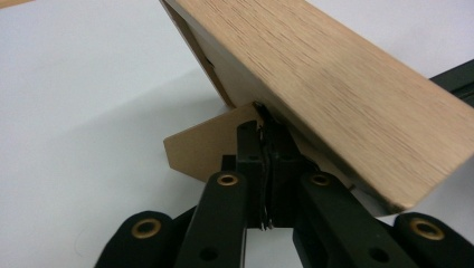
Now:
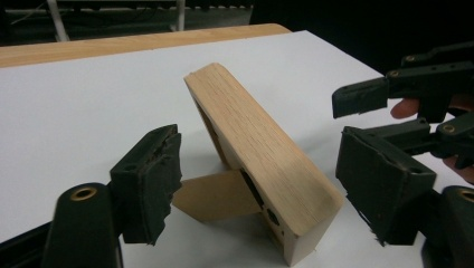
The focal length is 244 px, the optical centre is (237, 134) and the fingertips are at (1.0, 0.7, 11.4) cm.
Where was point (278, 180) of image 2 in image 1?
[330, 94]
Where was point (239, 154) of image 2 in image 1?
[250, 65]
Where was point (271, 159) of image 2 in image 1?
[313, 63]
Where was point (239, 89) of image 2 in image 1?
out of view
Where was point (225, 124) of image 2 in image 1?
[215, 19]
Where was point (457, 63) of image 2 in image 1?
out of view
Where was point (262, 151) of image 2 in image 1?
[292, 52]
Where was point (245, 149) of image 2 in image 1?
[259, 53]
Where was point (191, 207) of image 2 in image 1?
[191, 166]
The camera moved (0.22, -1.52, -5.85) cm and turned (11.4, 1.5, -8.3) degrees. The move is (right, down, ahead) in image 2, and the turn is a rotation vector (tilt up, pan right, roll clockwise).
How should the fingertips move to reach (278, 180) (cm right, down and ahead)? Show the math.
In image 1: (330, 94)
Lens distortion: small
With the camera's turn undone = (330, 94) rotated by (-11.4, -1.5, 8.3) degrees = (323, 156)
Shift in x = 323 - 278 = 45 px
Pixels from centre = 323 - 237 = 86 px
Depth = (focal length * move right - pixels from centre * move ahead) / shift = (244 * 0.22 - 86 * (-5.85)) / 45 = (53.68 - (-503.1)) / 45 = 556.78 / 45 = 12.4 cm
Right of the camera = (x - centre x) * depth / focal length = (278 - 237) * 12.4 / 244 = 2.1 cm
Down from the camera = (y - centre y) * depth / focal length = (180 - 134) * 12.4 / 244 = 2.3 cm
From the fingertips = (right, down, depth) - fingertips = (2.1, 2.3, 12.4) - (1.0, 0.7, 11.4) = (1.1, 1.6, 1.0) cm
Between the fingers? no
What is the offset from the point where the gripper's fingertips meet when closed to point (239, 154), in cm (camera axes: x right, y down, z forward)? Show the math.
In image 1: (250, 65)
Lens distortion: small
With the camera's turn undone = (250, 65) rotated by (-11.4, -1.5, 8.3) degrees = (249, 117)
Shift in y = 117 - 154 = -37 px
Pixels from centre = 117 - 134 = -17 px
Depth = (focal length * move down - pixels from centre * move ahead) / shift = (244 * (-1.52) - (-17) * (-5.85)) / (-37) = (-370.88 - 99.45) / (-37) = -470.33 / (-37) = 12.7 cm
Right of the camera = (x - centre x) * depth / focal length = (239 - 237) * 12.7 / 244 = 0.1 cm
Down from the camera = (y - centre y) * depth / focal length = (154 - 134) * 12.7 / 244 = 1.0 cm
From the fingertips = (right, down, depth) - fingertips = (0.1, 1.0, 12.7) - (1.0, 0.7, 11.4) = (-0.9, 0.3, 1.3) cm
Between the fingers? maybe
